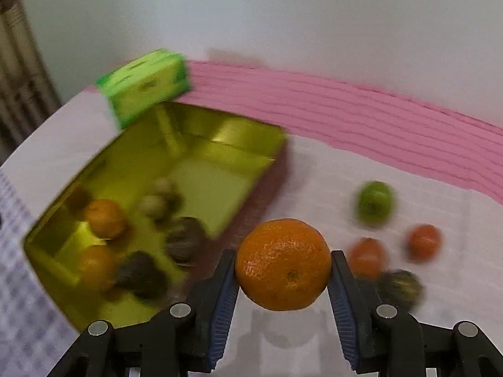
width across the orange mandarin (mm): 38
farther from viewpoint the green fruit vs the orange mandarin: green fruit
